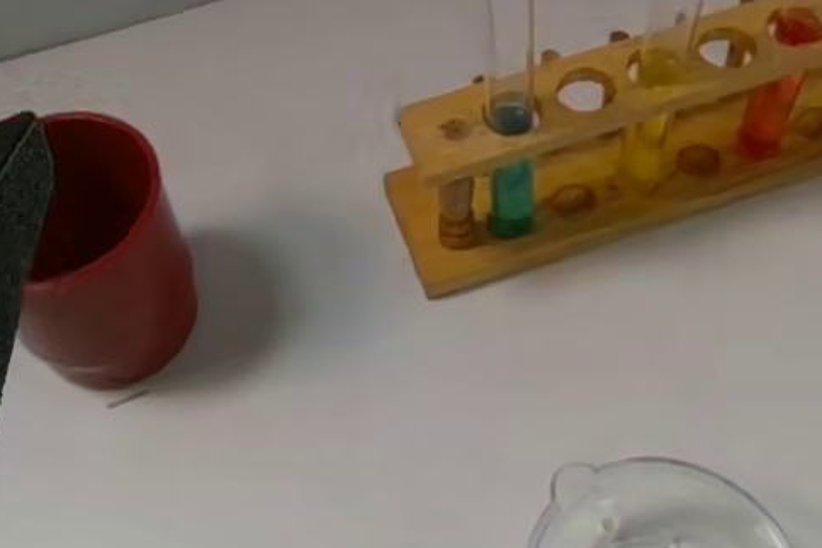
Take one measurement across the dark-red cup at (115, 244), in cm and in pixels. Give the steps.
True span ≈ 10.9 cm
Endpoints: (100, 387), (128, 123)
Span in pixels = sqrt((128 - 100)^2 + (387 - 123)^2) = 265 px
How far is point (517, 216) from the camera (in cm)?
45.9
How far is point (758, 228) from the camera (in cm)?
47.7
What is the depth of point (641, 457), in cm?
41.9
